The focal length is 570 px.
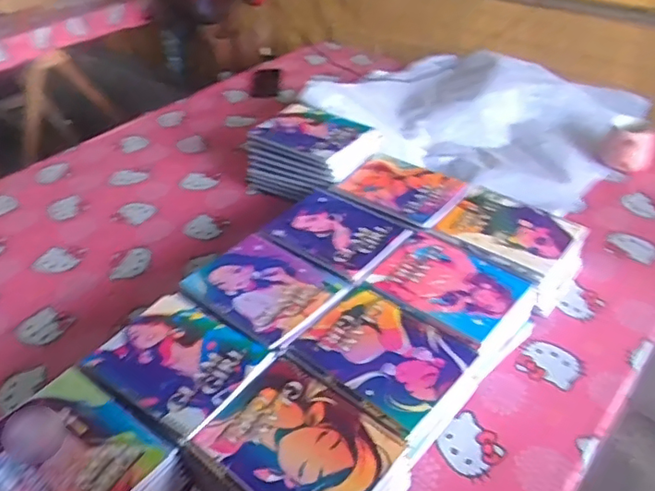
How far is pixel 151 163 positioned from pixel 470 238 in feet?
2.446

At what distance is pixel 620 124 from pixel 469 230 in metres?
0.566

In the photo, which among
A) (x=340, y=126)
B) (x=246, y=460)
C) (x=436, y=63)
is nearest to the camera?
(x=246, y=460)

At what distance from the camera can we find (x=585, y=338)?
0.853 m

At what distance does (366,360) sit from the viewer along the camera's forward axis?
0.737 m

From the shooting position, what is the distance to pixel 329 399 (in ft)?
2.259

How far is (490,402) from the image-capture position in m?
0.758

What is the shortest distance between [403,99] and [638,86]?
77.4 centimetres

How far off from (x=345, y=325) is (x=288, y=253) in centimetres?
17.5

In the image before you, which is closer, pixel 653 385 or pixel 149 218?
pixel 149 218

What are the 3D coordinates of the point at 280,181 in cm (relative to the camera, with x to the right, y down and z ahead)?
(-9.1, -12.6, 112.4)

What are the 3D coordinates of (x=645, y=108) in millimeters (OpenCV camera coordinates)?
(742, -320, 1327)

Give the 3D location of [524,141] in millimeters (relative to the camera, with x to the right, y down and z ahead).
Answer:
(454, -239, 1313)

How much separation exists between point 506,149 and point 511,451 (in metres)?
0.785

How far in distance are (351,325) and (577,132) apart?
85.7 cm

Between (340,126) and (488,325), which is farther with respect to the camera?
(340,126)

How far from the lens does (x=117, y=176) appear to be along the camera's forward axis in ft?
4.167

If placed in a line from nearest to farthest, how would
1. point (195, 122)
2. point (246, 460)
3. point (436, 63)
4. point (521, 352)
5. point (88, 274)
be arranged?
point (246, 460), point (521, 352), point (88, 274), point (195, 122), point (436, 63)

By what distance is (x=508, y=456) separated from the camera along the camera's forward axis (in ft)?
2.315

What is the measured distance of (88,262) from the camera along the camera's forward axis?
3.427ft

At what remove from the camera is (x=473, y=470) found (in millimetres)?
692

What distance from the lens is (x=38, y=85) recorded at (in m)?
2.283

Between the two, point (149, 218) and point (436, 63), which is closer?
point (149, 218)
